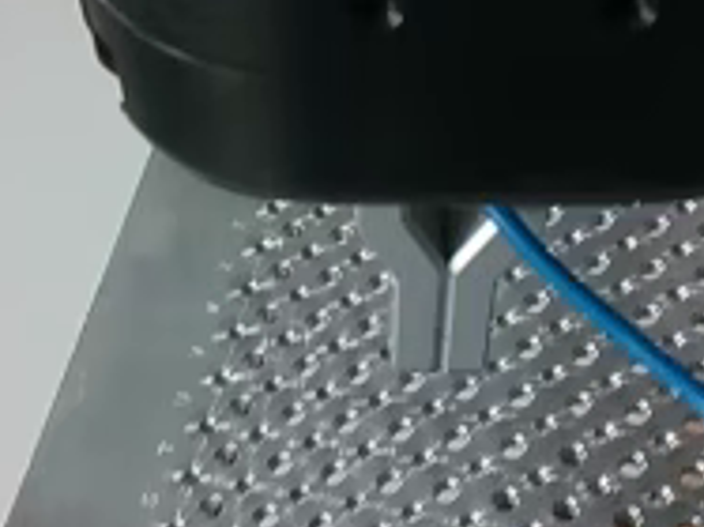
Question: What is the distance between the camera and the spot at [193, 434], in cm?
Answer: about 41.4 cm

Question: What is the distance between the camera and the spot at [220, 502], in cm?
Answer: about 40.0 cm

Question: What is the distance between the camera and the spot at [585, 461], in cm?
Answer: about 38.8 cm

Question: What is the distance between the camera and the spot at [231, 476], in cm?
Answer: about 40.2 cm

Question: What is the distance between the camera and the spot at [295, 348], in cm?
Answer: about 42.8 cm

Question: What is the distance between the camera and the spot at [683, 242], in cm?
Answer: about 43.1 cm

